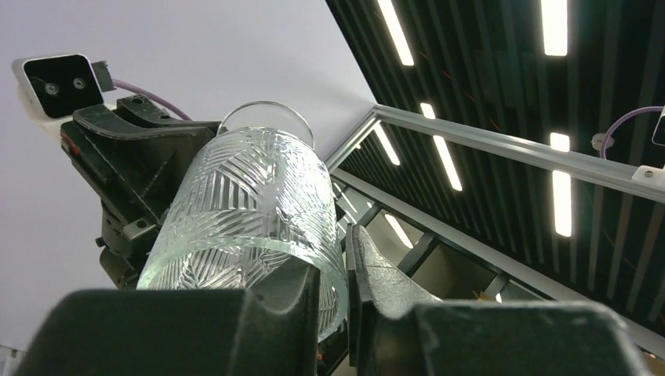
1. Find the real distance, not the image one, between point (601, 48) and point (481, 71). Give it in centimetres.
approx. 65.7 cm
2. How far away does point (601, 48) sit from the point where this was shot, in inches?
approx. 60.0 in
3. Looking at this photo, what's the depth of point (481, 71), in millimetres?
approx. 2102 mm
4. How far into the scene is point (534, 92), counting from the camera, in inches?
approx. 76.2 in
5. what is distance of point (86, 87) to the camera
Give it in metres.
approx. 0.256 m
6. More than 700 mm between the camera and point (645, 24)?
yes
